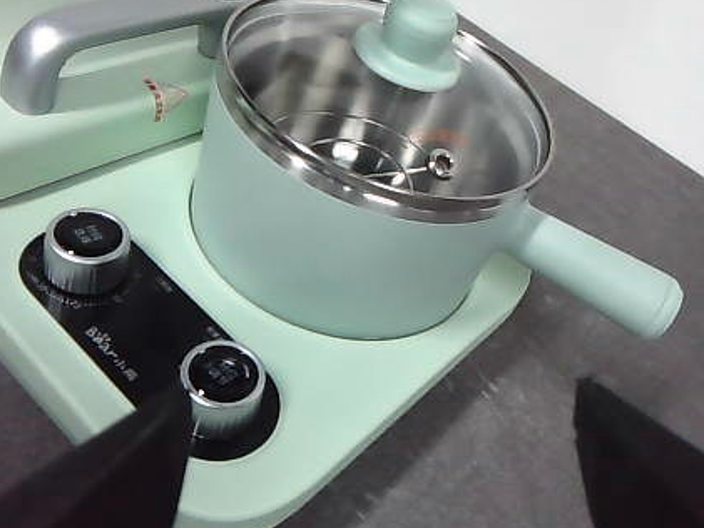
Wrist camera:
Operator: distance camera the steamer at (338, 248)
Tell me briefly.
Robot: The steamer at (338, 248) has a depth from the camera of 309 millimeters.
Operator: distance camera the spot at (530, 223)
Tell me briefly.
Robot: The spot at (530, 223) has a depth from the camera of 347 millimeters.
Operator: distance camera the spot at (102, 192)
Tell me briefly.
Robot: The spot at (102, 192) has a depth from the camera of 366 millimeters.
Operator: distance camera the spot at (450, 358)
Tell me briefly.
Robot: The spot at (450, 358) has a depth from the camera of 362 millimeters.
